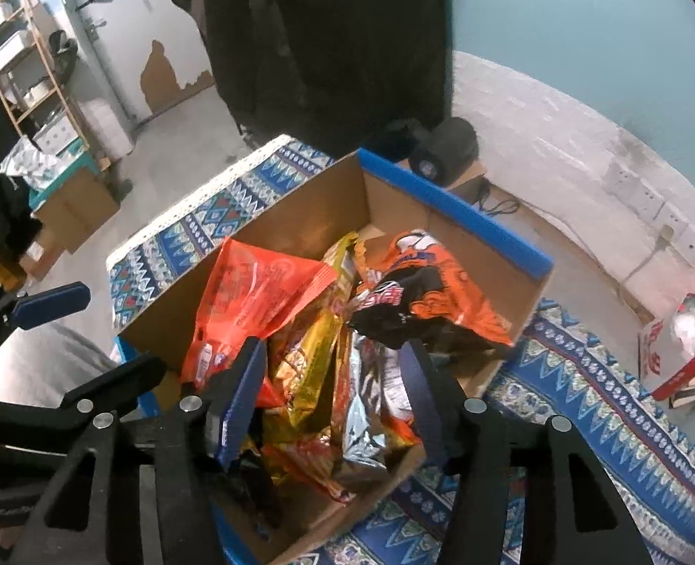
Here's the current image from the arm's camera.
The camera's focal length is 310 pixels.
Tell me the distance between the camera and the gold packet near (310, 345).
23.7 cm
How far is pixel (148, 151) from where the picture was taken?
143.2 cm
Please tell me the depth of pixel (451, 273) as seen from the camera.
18.0 cm
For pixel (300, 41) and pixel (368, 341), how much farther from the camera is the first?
21.6 cm
